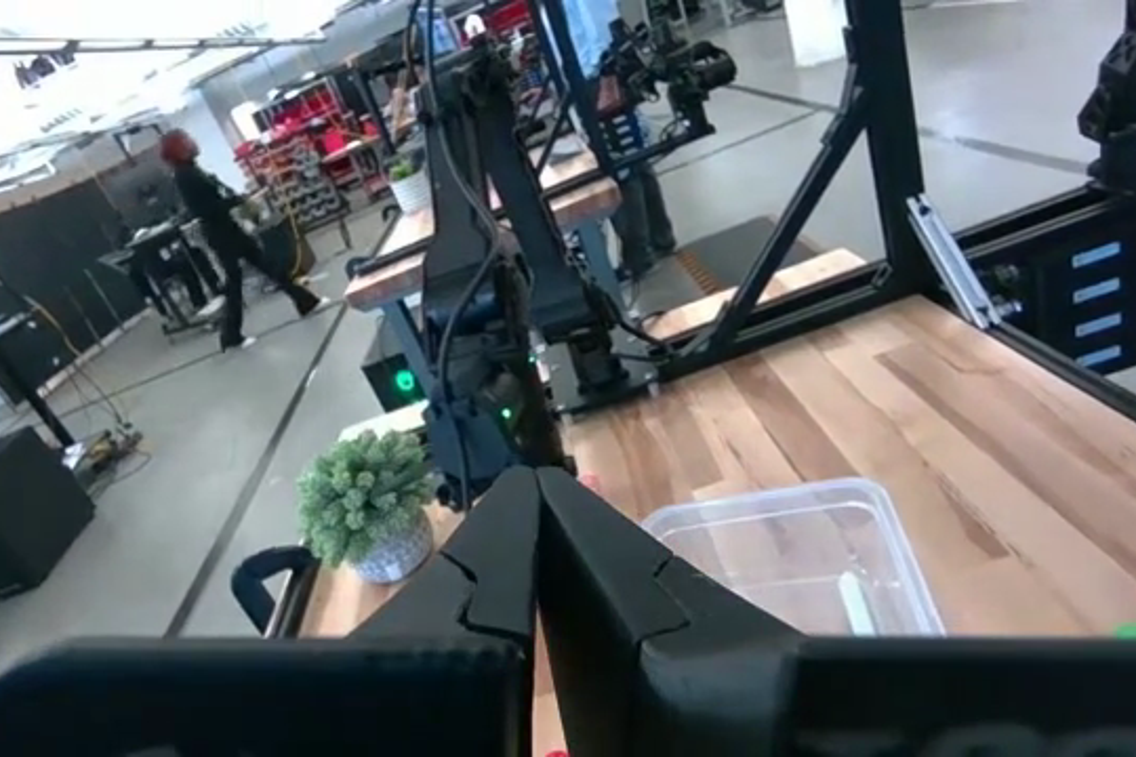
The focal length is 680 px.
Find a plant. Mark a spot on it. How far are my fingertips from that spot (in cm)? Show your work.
Where the fingertips would meet: pixel (545, 503), depth ≈ 11.0 cm
Plant: pixel (362, 484), depth ≈ 62.0 cm
Forward = object depth - fingertip depth = 62.0 - 11.0 = 51.0 cm
Right of the fingertips ≈ -11.9 cm
Down from the fingertips ≈ 7.2 cm
Straight-line distance = √(forward² + right² + down²) = √(51.0² + (-11.9)² + 7.2²) = 52.9 cm
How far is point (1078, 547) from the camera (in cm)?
43.0
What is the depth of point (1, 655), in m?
2.338
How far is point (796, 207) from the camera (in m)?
0.703
